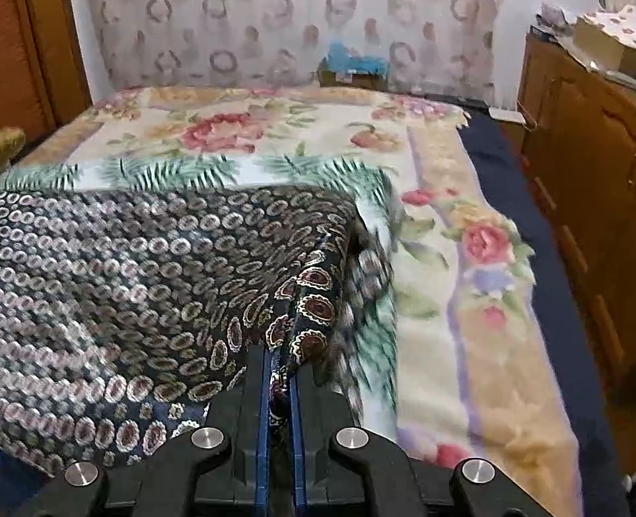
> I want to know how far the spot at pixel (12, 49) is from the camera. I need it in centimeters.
Depth: 96.5 cm.
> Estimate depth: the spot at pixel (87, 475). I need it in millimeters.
That's 60 mm.
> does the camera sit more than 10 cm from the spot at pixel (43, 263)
yes
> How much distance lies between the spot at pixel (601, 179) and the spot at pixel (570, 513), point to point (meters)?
Roughly 1.179 m in a straight line.
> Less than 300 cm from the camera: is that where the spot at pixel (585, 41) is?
yes
